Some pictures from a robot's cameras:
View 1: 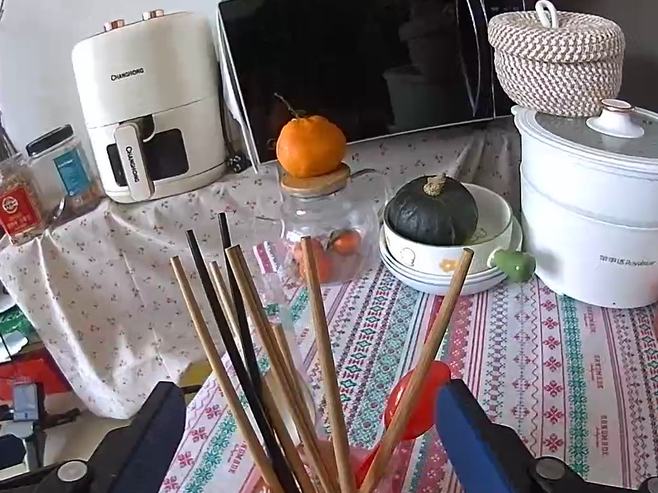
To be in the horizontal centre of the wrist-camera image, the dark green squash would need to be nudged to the left.
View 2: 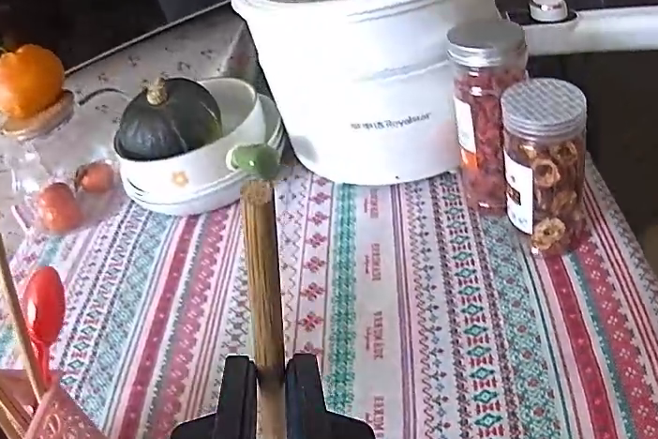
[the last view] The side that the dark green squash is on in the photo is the left.
